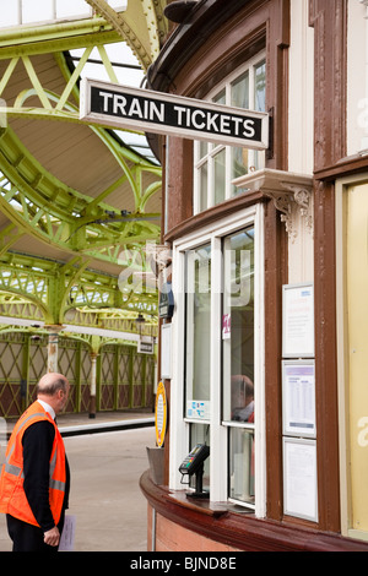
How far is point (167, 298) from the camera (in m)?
6.049
